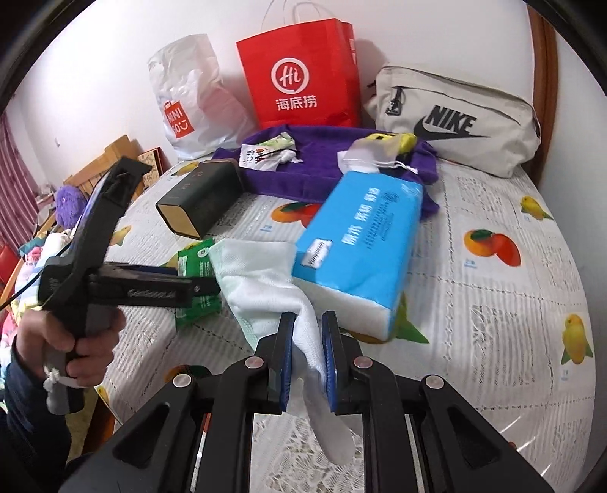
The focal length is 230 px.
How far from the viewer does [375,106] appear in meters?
0.396

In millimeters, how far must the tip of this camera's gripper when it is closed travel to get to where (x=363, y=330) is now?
65

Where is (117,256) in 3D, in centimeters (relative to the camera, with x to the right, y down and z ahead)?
(-34.3, -0.3, 31.6)

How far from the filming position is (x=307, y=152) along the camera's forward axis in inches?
16.52

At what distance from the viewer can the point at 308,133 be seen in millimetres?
446

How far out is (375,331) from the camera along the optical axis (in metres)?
0.168

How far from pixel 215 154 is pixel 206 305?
0.309 m

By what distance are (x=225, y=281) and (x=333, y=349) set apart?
8.1 centimetres

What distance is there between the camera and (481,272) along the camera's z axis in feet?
0.641

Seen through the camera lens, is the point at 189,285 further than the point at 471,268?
No

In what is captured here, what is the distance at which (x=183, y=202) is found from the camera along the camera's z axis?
260 mm

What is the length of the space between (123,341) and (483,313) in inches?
15.37

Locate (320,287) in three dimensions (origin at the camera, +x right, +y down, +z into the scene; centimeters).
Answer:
(0.8, 2.0, 15.7)

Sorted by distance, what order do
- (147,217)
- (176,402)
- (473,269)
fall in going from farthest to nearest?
(147,217), (473,269), (176,402)

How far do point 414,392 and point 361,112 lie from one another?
567 mm

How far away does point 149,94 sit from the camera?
558 millimetres

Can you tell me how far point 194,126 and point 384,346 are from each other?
1.846ft

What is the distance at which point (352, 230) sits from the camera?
0.180m

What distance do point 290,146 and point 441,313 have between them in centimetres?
39.3

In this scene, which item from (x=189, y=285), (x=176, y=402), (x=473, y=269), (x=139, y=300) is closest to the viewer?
(x=176, y=402)

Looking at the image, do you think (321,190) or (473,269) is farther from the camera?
(321,190)

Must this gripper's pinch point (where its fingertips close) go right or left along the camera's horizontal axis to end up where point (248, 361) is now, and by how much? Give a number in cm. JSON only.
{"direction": "left", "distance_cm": 2.2}

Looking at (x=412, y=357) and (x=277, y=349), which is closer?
(x=277, y=349)

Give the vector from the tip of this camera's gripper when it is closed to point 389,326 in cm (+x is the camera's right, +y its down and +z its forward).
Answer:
(5.8, 1.3, 2.9)

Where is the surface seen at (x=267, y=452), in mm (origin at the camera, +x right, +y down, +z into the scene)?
(-30, 142, 124)

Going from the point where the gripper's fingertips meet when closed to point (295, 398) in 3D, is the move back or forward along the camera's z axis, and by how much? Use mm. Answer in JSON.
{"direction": "back", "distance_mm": 33}

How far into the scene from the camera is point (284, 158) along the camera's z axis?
38.1 centimetres
